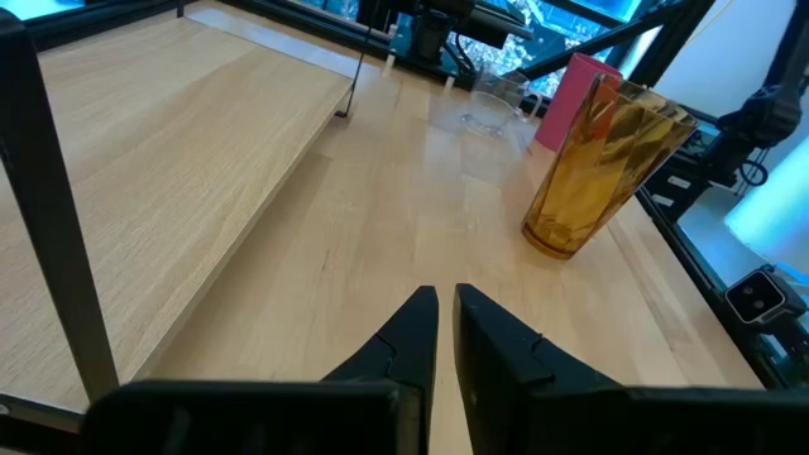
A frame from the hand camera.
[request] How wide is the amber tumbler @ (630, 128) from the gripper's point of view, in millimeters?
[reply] About 75 millimeters
